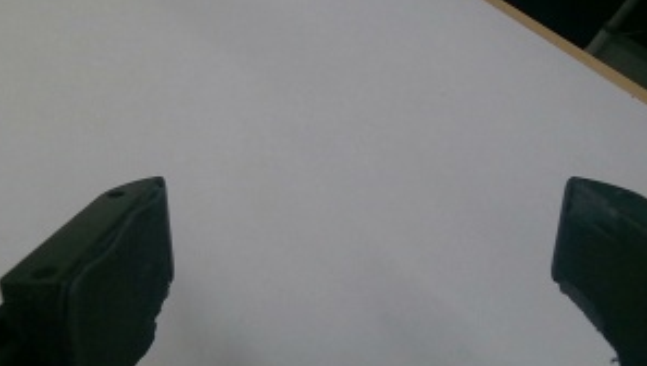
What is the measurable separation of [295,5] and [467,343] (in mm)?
227

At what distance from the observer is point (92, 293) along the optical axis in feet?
0.211

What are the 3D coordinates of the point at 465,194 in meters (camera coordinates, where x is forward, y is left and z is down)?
(0.222, -0.066, 0.005)

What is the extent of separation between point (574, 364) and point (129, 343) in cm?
16.3

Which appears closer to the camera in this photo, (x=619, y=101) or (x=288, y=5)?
(x=288, y=5)

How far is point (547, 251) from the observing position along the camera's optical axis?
8.37 inches

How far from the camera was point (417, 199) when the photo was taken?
8.27 inches

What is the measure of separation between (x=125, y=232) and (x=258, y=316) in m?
0.084

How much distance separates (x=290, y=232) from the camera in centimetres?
17.7

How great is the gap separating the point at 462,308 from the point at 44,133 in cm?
16.6

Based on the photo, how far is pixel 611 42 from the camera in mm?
1449

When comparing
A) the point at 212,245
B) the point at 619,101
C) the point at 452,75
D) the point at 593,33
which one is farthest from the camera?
the point at 593,33

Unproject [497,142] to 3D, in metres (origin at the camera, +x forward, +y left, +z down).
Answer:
(0.262, -0.097, -0.023)

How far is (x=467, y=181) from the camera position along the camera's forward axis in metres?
0.229

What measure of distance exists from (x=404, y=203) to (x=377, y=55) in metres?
0.119

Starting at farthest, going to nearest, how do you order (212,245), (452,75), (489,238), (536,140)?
(452,75) → (536,140) → (489,238) → (212,245)

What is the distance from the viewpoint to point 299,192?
191 millimetres

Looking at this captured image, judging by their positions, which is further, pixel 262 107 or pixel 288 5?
pixel 288 5

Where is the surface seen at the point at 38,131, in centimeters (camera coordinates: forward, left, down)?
(17.1, 10.4, -1.9)

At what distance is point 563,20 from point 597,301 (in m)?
1.701

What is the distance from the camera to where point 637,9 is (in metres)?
1.382

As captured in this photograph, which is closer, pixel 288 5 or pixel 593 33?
pixel 288 5

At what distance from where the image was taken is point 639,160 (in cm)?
29.8
